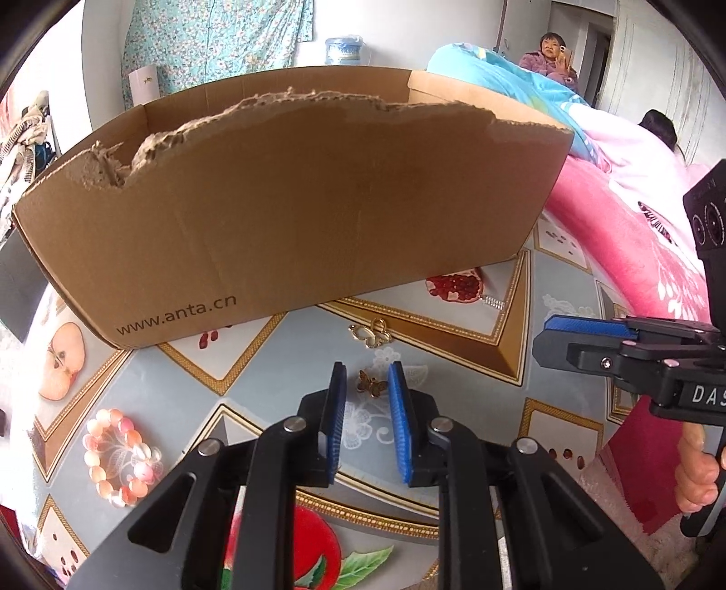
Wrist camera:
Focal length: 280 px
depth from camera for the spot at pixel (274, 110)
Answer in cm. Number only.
6.7
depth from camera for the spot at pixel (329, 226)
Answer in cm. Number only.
11.4
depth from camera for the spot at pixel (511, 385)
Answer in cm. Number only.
13.0
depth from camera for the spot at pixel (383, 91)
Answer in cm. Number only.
24.2
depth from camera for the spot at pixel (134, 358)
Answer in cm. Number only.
12.1
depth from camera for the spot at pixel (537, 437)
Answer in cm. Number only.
11.1
